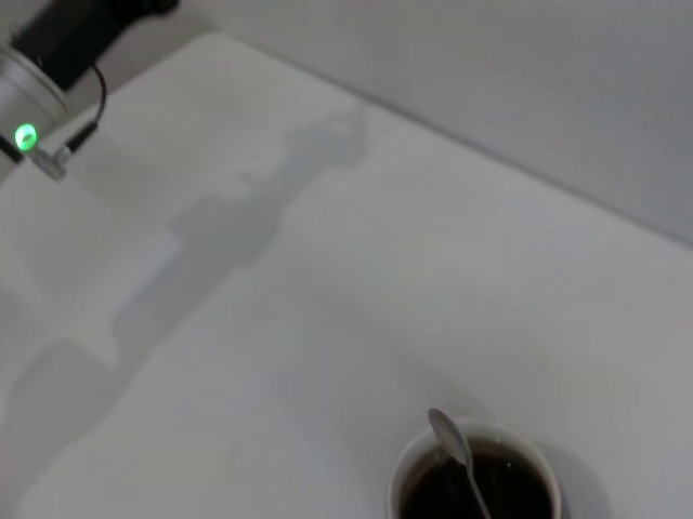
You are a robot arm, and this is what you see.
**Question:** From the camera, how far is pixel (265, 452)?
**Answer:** Around 42 cm

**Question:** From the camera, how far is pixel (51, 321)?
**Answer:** Around 54 cm

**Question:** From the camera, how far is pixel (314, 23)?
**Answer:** Around 61 cm

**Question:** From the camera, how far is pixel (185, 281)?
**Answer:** Around 53 cm

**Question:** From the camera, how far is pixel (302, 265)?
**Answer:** Around 51 cm

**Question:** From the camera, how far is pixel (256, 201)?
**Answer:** Around 57 cm

